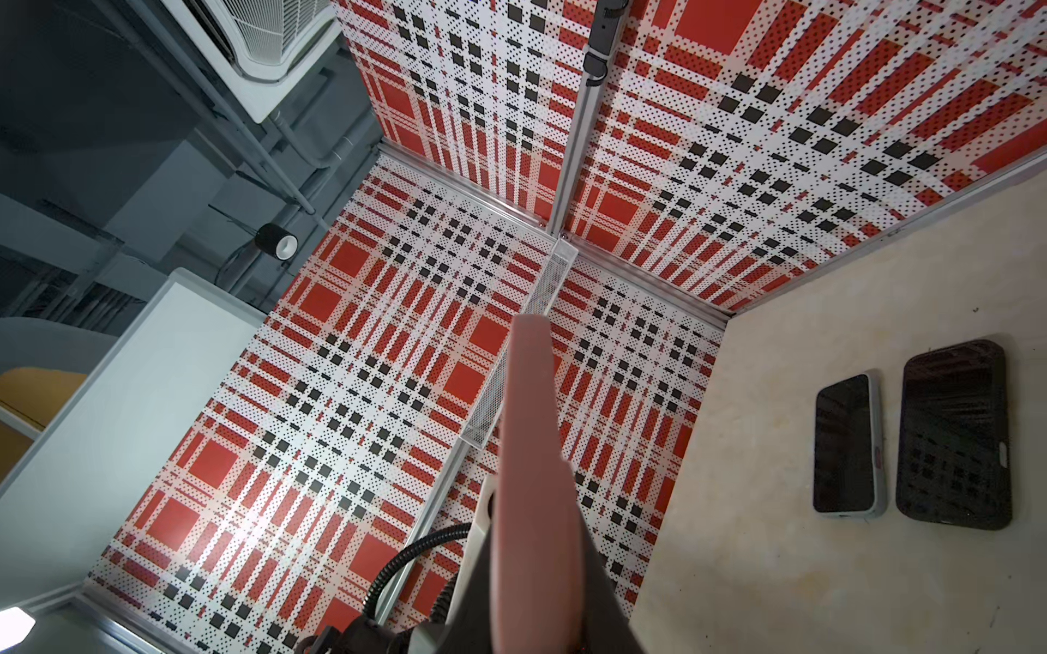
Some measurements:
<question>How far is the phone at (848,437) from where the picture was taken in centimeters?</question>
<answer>roughly 40.3 centimeters</answer>
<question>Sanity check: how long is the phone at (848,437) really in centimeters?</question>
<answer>roughly 14.7 centimeters</answer>
